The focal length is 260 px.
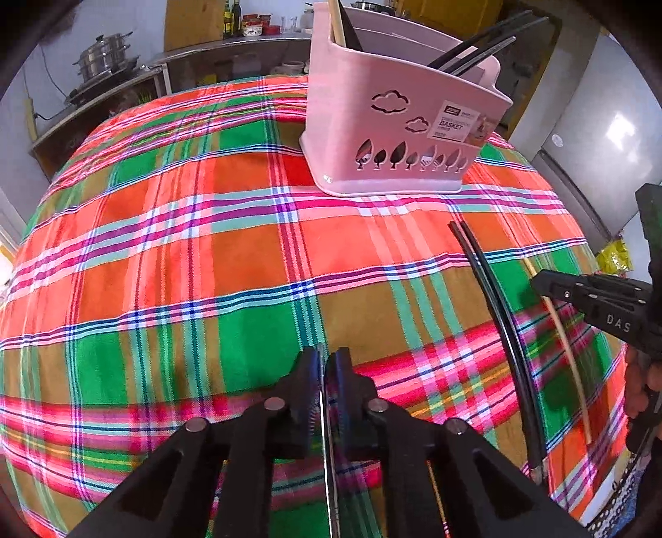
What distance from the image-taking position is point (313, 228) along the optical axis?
161 millimetres

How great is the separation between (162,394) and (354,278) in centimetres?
12.7

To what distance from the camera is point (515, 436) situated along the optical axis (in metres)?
0.111

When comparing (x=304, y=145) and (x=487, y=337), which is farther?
(x=304, y=145)

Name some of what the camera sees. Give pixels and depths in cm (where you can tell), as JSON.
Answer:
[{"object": "pale wooden chopstick", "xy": [569, 354]}, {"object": "grey fridge", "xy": [599, 137]}, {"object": "plaid tablecloth", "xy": [186, 248], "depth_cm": 14.2}, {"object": "pink utensil basket", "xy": [393, 123], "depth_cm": 13.6}, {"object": "thin silver chopstick", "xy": [325, 438]}]

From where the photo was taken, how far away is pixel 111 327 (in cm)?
11.2

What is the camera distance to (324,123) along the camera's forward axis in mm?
150

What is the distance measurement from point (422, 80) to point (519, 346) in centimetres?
18.7

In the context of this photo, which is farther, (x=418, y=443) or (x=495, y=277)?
(x=495, y=277)

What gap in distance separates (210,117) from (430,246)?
26.3cm

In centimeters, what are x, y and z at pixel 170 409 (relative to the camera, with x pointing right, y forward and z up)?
(-8.1, 10.2, -6.2)

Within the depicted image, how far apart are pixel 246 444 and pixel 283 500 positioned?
63mm

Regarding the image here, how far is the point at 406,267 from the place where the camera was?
0.157m

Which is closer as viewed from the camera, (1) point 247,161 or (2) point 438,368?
(2) point 438,368

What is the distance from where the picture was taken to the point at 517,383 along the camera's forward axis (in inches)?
5.06

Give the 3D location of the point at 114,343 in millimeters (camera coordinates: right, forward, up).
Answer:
(-126, 109, -32)

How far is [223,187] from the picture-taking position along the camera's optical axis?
167 mm

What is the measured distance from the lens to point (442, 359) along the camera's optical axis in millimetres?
132
